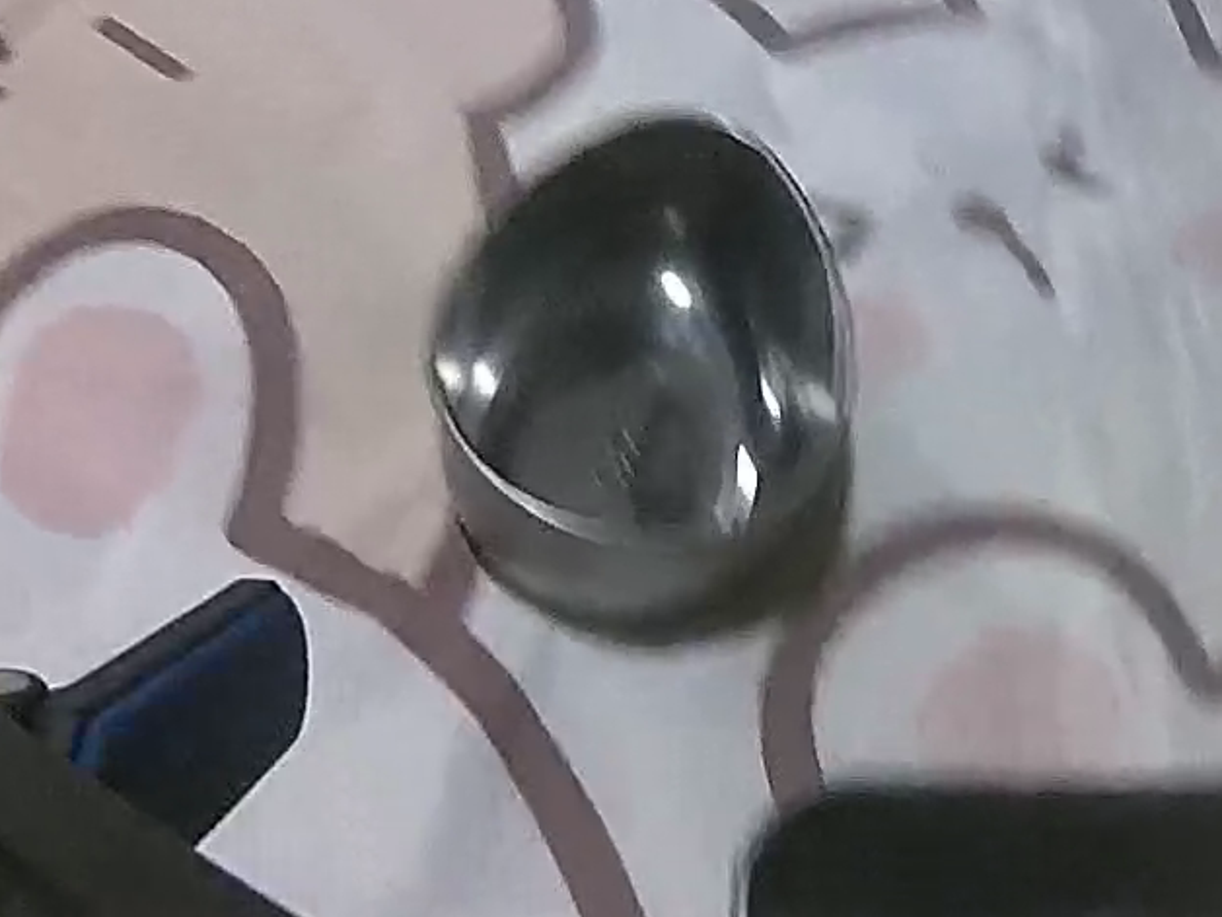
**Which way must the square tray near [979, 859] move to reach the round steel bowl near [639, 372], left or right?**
Left.

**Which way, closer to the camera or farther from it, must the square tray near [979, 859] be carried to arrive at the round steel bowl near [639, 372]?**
Farther.

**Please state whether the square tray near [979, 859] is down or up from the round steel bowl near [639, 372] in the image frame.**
Down.

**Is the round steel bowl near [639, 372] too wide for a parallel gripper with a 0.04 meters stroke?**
Yes.

